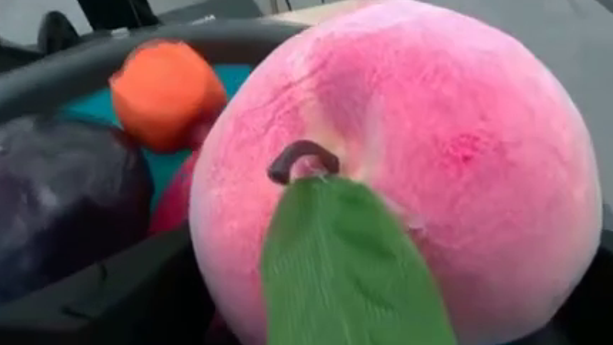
Which is at a greater distance from the camera, the surface at (x=94, y=180) or the fruit at pixel (x=243, y=247)? Return JSON. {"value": "surface at (x=94, y=180)"}
I want the one farther from the camera, the surface at (x=456, y=251) or the surface at (x=16, y=114). Return JSON. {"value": "surface at (x=16, y=114)"}
depth from camera for the surface at (x=327, y=73)
Answer in inches. Return JSON. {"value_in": 2.9}
